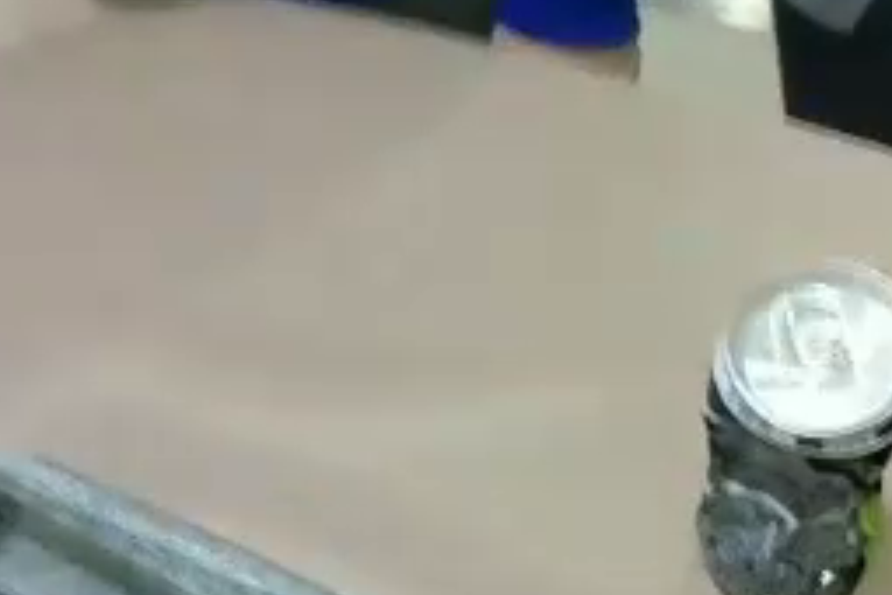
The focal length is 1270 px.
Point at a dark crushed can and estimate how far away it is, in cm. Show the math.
Location: (809, 449)
Opposite edges: (704, 412), (886, 464)
Apparent size = sqrt((886 - 704)**2 + (464 - 412)**2) = 189 px
Physical size ~ 5.0 cm
Distance = focal length * physical size / apparent size = 1270 * 5.0 / 189 = 33.6 cm
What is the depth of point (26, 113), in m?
0.650
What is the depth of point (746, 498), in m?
0.378
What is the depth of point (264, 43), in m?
0.643
